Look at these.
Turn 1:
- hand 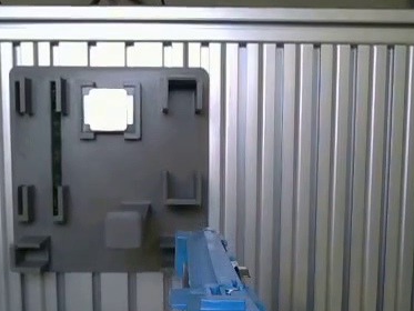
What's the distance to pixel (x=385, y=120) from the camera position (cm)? 49.9 centimetres
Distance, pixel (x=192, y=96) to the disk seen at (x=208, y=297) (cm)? 36.1 centimetres
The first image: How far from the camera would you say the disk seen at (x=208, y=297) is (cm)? 12.2 centimetres
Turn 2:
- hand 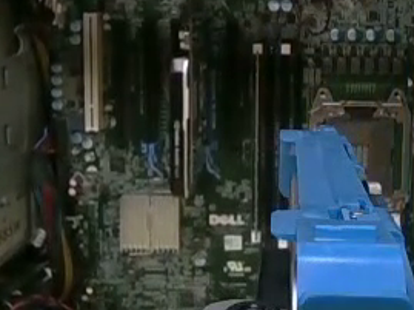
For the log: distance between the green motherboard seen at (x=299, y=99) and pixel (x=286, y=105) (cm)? 1.0 centimetres
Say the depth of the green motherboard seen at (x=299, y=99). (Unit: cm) 44.9 centimetres
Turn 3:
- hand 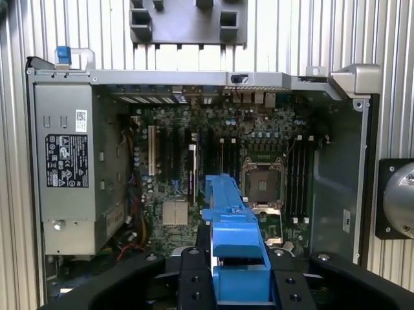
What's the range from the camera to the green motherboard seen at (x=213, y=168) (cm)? 45.7 centimetres
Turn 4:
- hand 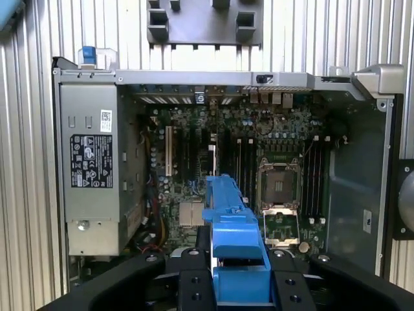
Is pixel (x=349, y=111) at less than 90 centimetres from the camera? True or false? true
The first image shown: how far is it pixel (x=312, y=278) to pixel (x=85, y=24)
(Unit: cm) 36.7 centimetres
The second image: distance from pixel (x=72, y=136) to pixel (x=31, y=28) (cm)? 8.4 centimetres
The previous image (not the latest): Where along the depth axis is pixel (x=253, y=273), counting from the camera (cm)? 10.2 centimetres
